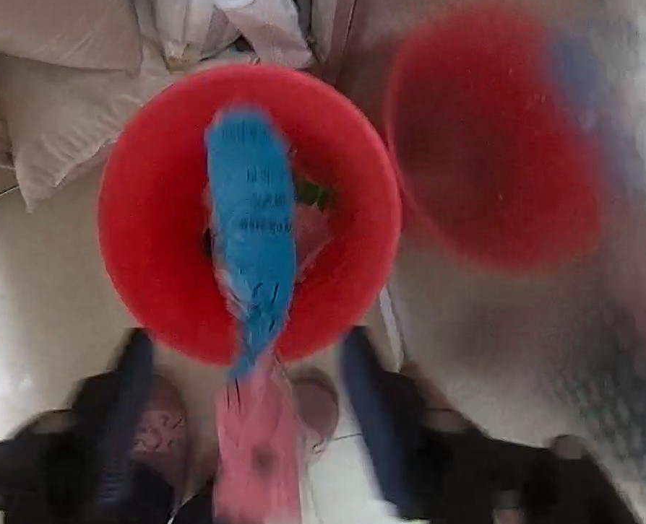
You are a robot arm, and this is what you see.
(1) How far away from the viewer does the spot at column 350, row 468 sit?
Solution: Depth: 55.7 cm.
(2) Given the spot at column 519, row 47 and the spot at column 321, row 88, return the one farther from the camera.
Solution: It's the spot at column 321, row 88.
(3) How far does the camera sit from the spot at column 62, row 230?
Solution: Looks like 50.6 cm.
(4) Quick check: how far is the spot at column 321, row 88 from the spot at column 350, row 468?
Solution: Around 48.7 cm.
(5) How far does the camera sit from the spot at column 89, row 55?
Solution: The depth is 31.5 cm.
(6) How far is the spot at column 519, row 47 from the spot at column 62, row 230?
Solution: Somewhere around 56.6 cm.
